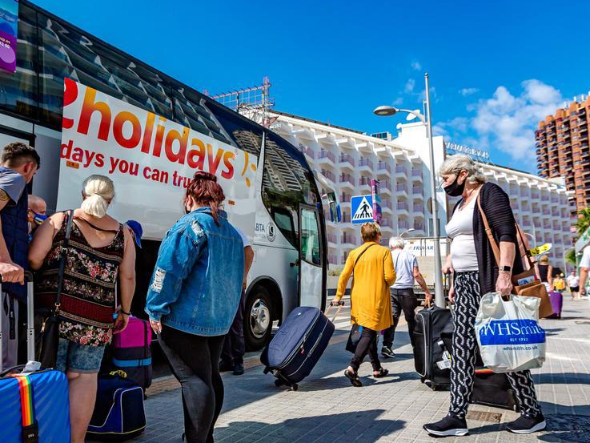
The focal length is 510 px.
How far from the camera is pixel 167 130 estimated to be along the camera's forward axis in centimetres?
655

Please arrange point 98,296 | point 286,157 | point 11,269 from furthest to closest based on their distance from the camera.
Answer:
point 286,157 > point 98,296 > point 11,269

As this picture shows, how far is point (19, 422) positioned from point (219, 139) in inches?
225

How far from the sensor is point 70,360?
3.05 metres

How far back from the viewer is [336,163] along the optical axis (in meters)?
68.2

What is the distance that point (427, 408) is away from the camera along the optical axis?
4.36 m

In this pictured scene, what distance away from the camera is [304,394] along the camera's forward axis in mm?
5085

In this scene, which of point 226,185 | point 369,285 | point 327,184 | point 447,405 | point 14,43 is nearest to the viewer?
point 14,43

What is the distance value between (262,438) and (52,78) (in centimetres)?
401

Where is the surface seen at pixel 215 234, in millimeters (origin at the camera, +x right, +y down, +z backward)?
(-498, 80, -3171)

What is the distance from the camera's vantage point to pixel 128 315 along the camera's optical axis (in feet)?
11.0

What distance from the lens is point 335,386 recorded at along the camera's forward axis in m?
5.44

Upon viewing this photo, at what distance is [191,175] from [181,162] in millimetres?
247

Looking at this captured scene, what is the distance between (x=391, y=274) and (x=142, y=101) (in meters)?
3.65

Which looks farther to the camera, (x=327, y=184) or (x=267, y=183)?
(x=327, y=184)

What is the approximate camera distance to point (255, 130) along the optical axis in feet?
28.6

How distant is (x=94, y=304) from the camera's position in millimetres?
3090

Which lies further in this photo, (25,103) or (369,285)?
(369,285)

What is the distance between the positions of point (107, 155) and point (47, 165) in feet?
2.37

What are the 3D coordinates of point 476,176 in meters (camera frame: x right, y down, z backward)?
(1.38, -0.34, -3.88)

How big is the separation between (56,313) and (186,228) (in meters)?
0.90

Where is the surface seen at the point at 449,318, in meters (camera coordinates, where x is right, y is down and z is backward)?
(1.50, 0.94, -4.97)
